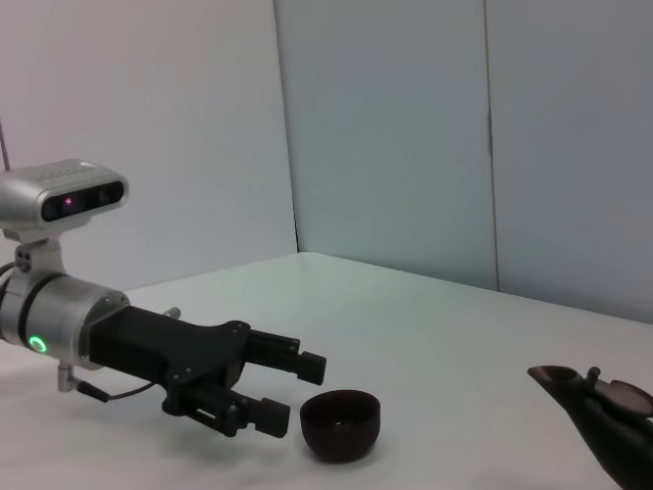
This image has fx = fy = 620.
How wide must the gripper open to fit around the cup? 1.9 inches.
